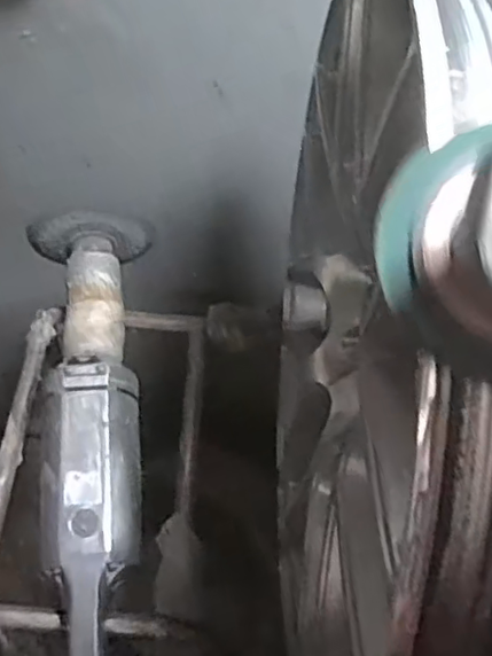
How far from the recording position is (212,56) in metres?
0.72

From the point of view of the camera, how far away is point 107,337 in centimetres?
69.3

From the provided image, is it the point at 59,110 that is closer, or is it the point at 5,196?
the point at 59,110

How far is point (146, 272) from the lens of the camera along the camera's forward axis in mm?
865

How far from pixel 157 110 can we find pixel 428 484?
2.016 ft

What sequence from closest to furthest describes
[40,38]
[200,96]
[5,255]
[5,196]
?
1. [40,38]
2. [200,96]
3. [5,196]
4. [5,255]

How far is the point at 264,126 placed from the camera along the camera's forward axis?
0.78 metres

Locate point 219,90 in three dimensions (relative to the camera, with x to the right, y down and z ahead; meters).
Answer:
(-0.029, -0.264, 0.750)

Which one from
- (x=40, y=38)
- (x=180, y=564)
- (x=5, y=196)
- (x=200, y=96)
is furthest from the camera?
(x=5, y=196)

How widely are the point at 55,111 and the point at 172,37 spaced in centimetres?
15.8

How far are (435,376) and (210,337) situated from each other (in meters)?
0.50

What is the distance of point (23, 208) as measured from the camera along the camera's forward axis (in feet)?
2.77

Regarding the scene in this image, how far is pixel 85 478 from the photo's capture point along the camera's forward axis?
0.59 m

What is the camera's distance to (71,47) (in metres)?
0.70

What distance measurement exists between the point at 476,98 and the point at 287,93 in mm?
485

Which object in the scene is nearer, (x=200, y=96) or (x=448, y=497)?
(x=448, y=497)

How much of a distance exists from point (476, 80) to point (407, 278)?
106mm

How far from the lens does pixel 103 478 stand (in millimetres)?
598

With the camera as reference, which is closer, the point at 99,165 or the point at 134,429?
the point at 134,429

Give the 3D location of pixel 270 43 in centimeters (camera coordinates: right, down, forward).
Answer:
(2.5, -29.7, 70.4)

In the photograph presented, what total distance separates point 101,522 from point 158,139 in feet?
1.42

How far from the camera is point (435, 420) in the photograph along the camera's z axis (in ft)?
0.83

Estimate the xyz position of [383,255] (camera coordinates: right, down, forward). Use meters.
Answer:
(0.049, -0.026, 0.251)
